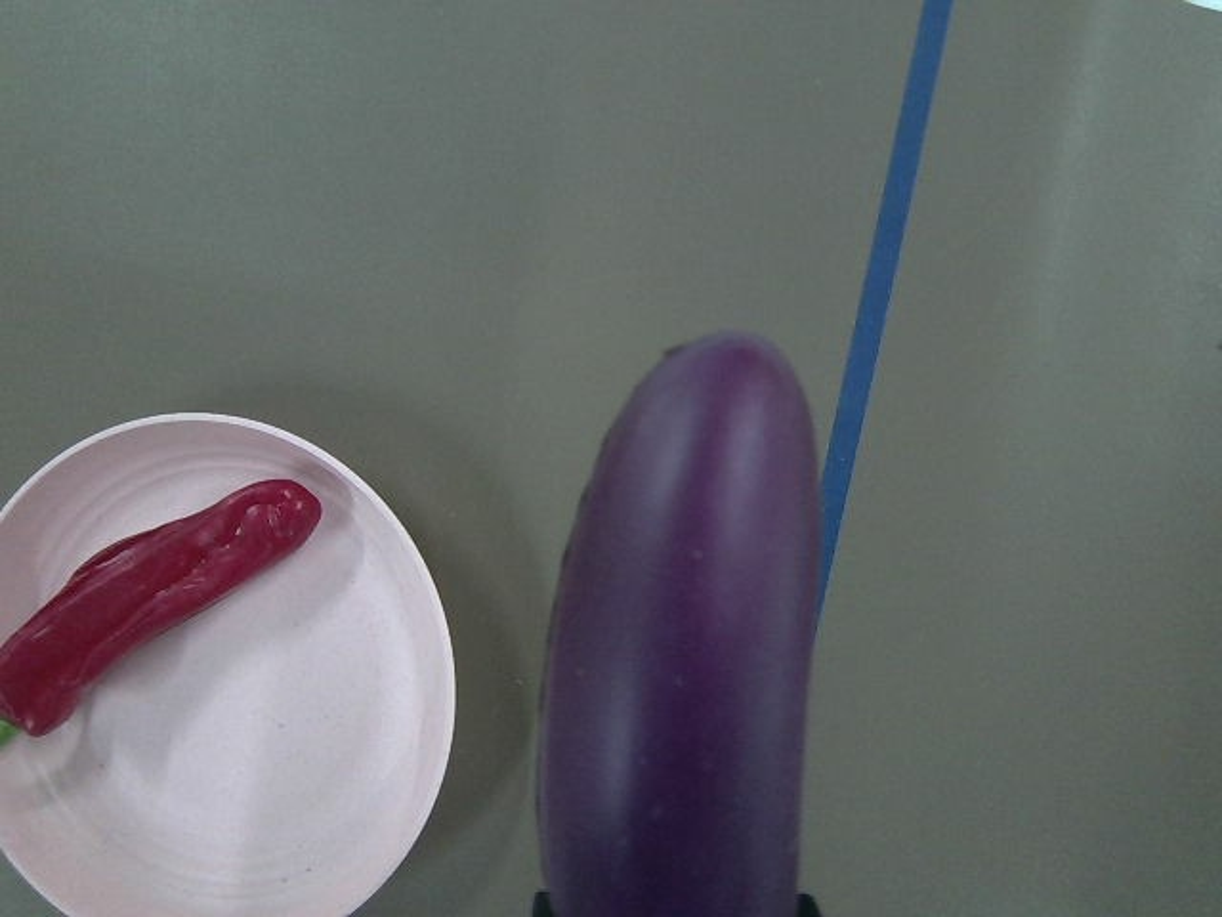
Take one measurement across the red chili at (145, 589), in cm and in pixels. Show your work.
Physical span ≈ 3.8 cm
Edge pixels: (111, 544), (172, 625)
Span in the image = √((172 − 111)² + (625 − 544)²) = 101 px
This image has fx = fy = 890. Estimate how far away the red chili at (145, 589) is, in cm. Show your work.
Distance from the camera = focal length × physical span ÷ span in the image = 890 × 3.8 ÷ 101 = 33.5 cm
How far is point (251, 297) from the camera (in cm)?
35.7
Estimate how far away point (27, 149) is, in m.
0.371
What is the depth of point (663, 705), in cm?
15.2
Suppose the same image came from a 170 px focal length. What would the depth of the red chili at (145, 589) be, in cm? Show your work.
Distance from the camera = focal length × physical span ÷ span in the image = 170 × 3.8 ÷ 101 = 6.4 cm
